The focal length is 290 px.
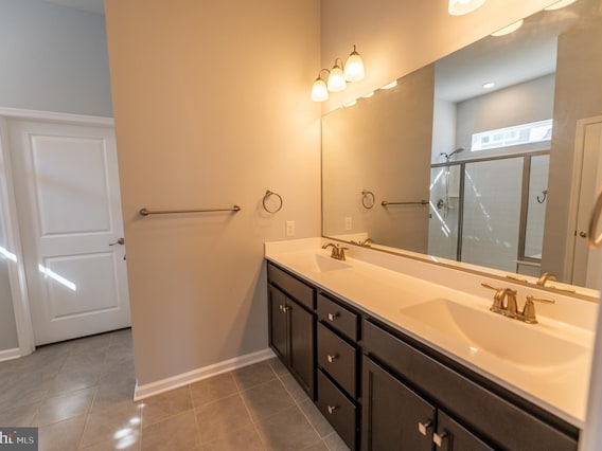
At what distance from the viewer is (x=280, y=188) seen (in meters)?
2.28

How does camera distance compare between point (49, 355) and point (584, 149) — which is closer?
point (584, 149)

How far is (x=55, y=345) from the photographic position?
2.62 m

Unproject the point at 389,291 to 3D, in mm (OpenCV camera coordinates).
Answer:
(450, 336, 1468)

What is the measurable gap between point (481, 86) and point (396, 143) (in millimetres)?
577

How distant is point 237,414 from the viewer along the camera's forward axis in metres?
1.78

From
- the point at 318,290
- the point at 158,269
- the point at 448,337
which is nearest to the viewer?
the point at 448,337

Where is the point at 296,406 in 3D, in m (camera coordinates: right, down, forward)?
(-0.03, 1.14, 1.84)

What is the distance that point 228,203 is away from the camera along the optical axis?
6.87 feet

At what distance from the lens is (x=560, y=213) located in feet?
3.64

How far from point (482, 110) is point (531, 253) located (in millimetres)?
671

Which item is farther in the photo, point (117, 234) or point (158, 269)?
point (117, 234)

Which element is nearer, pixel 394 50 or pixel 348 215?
pixel 394 50

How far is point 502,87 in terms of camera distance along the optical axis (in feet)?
4.10

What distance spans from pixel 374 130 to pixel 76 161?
256 cm

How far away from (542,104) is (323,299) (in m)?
1.27

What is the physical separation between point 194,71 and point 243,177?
2.46ft

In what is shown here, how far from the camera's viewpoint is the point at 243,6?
6.66 ft

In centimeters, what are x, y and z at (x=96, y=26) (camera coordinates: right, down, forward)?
(-175, -170, 251)

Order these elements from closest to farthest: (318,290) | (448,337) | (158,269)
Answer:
1. (448,337)
2. (318,290)
3. (158,269)

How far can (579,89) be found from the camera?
103 cm

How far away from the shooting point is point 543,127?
3.68 feet

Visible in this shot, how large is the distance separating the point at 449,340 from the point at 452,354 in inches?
2.9
